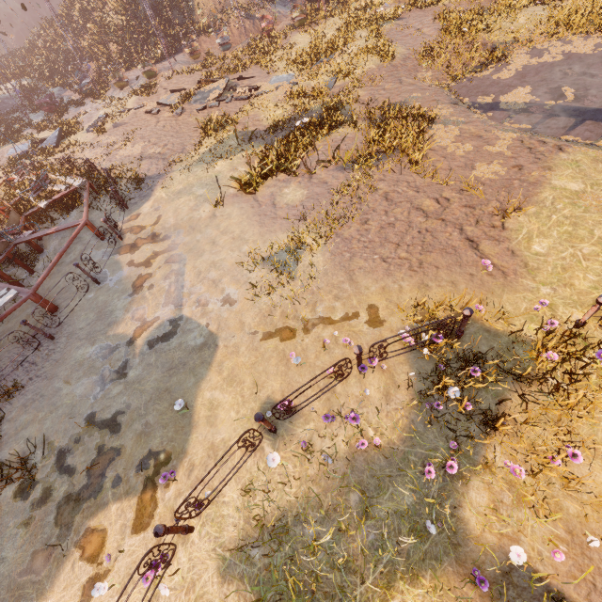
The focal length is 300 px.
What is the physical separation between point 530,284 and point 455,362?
8.24 feet

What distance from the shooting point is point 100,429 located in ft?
21.3

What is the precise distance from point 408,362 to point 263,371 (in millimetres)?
2949

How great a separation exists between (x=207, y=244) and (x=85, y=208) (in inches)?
206

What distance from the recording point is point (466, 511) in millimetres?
4508

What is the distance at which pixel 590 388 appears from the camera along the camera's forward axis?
183 inches

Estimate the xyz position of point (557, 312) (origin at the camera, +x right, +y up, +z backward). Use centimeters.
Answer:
(485, -22, -569)

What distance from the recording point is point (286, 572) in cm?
418

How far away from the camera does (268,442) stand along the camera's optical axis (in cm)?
551

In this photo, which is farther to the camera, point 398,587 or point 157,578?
point 157,578

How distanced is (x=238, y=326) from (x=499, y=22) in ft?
61.7

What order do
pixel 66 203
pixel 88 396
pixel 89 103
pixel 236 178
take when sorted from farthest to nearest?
pixel 89 103, pixel 66 203, pixel 236 178, pixel 88 396

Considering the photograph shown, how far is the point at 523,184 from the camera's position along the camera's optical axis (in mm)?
7820

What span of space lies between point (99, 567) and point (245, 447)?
3.14 m

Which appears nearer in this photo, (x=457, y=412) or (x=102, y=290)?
(x=457, y=412)

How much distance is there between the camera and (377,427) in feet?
16.6

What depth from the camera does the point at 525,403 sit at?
4.99 meters

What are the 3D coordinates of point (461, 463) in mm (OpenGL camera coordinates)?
(2502, -2531, -4695)

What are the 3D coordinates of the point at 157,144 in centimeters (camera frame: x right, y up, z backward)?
(-686, 749, -1440)

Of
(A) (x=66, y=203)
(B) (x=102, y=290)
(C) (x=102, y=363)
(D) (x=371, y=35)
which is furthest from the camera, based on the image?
(D) (x=371, y=35)

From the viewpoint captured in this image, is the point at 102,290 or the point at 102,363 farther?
the point at 102,290

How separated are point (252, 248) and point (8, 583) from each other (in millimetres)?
7964

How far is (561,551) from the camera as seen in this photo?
3.87m
